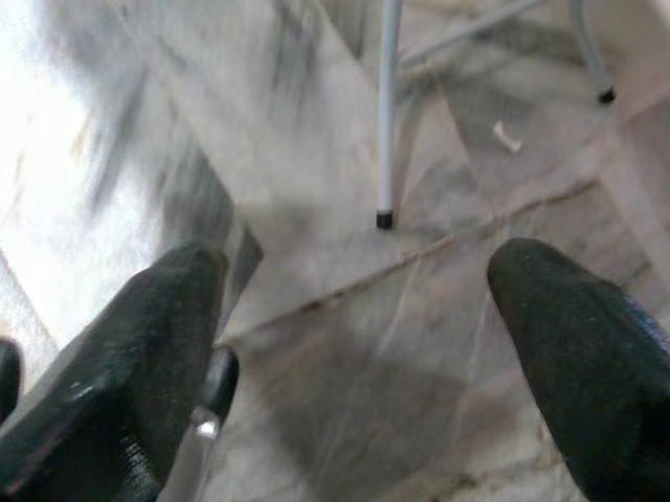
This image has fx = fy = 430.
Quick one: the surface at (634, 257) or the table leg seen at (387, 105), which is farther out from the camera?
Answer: the surface at (634, 257)
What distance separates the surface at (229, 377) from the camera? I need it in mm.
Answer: 630 mm
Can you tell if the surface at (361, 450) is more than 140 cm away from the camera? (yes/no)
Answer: no
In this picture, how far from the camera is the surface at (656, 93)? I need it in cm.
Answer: 89.3 cm
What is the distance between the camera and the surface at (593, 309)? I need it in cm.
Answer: 6.8 cm
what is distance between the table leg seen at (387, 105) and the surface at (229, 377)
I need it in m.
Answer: 0.475 m
